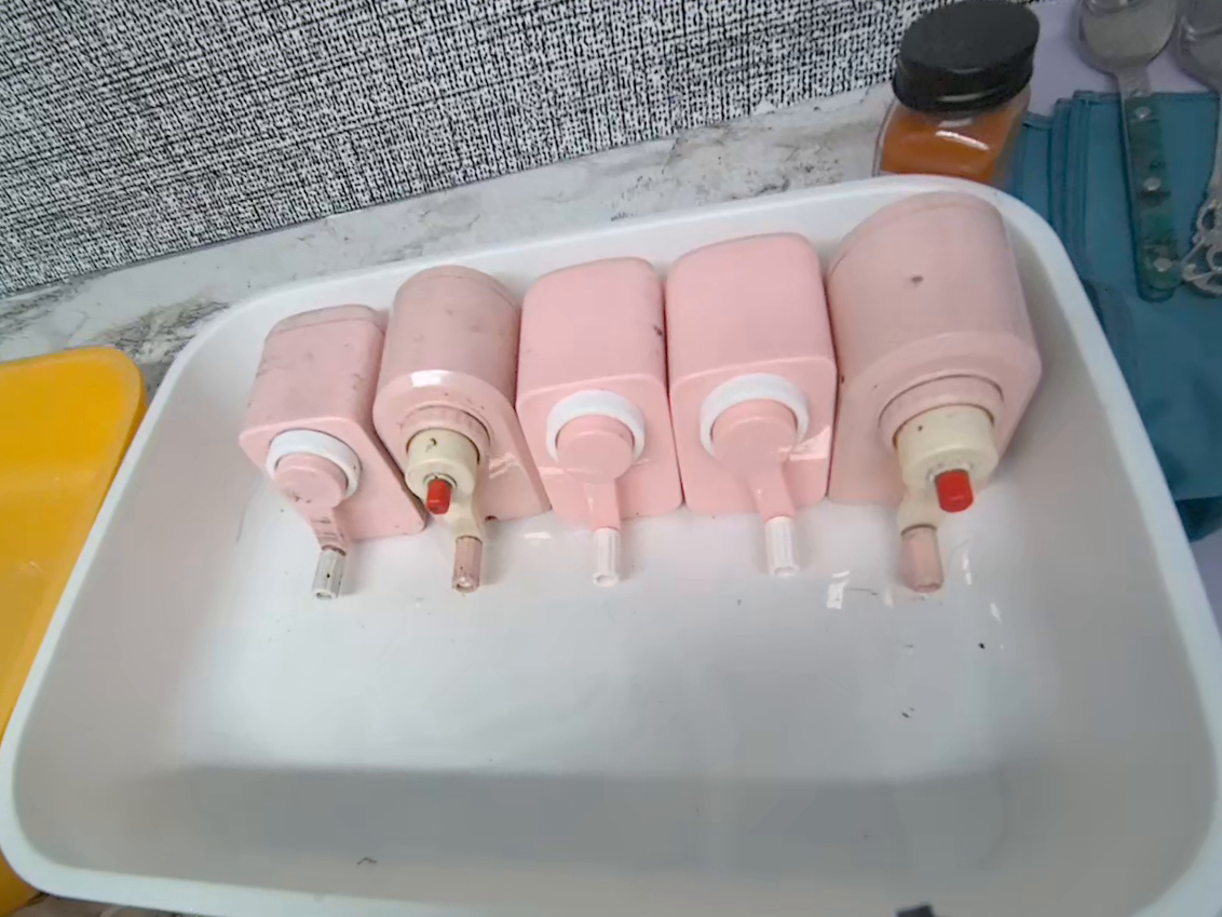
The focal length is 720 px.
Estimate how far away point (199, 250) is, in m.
0.583
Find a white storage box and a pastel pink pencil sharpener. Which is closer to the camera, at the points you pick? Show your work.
White storage box: pixel (714, 757), depth: about 25.6 cm
Pastel pink pencil sharpener: pixel (310, 442), depth: about 28.3 cm
Compare the depths: 25.6 < 28.3
Answer: white storage box
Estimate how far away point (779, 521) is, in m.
0.274
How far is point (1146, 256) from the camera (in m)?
0.301
